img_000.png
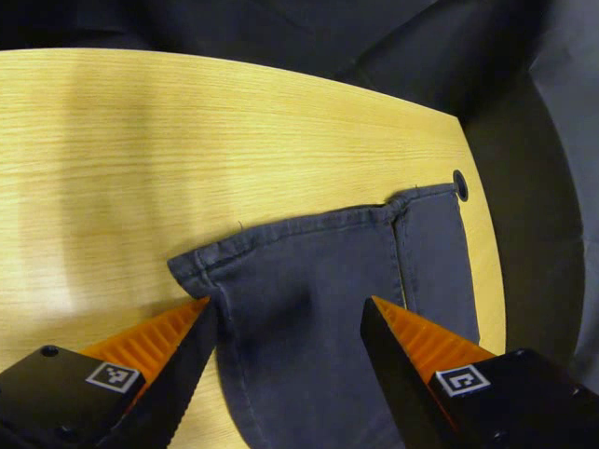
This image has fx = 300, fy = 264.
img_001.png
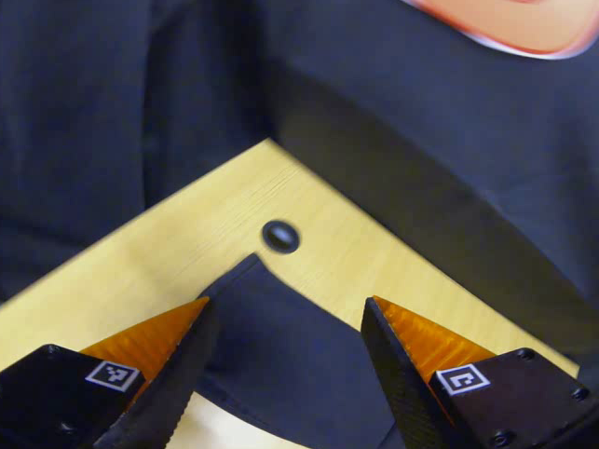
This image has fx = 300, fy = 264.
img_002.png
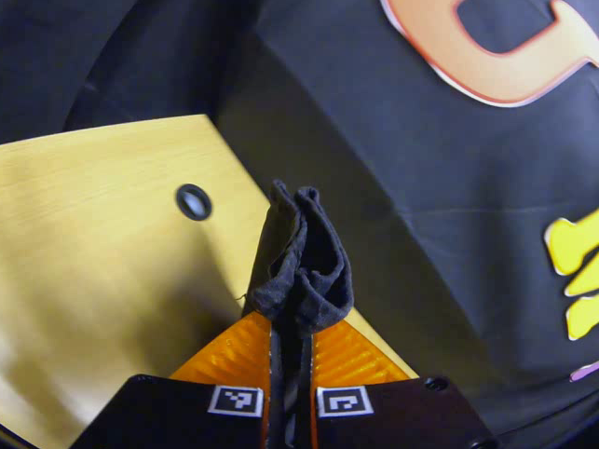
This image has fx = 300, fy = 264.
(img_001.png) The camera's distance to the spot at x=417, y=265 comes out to four hundred sixty-one millimetres.
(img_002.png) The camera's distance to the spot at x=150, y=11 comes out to three hundred twenty-eight millimetres.
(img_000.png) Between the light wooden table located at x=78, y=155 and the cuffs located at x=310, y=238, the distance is one hundred fifty-five millimetres.
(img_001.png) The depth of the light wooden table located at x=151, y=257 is three hundred eight millimetres.
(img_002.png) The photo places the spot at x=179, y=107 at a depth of four hundred sixty-six millimetres.
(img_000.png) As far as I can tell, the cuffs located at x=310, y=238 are two hundred one millimetres from the camera.
